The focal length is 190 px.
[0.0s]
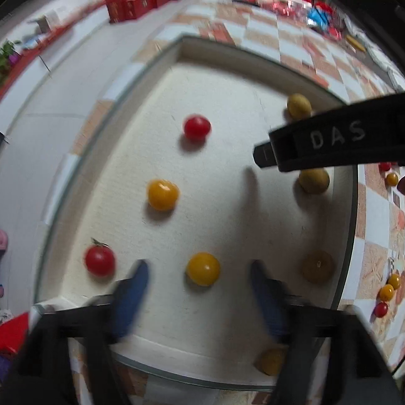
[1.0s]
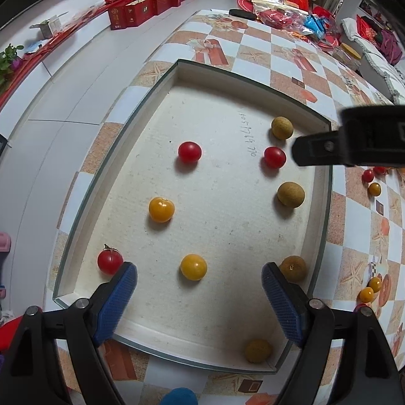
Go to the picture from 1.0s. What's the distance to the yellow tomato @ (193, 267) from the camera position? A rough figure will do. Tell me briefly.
The range from the camera to the yellow tomato @ (193, 267) is 0.15 m.
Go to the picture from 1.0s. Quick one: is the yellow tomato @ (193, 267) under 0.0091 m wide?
No.
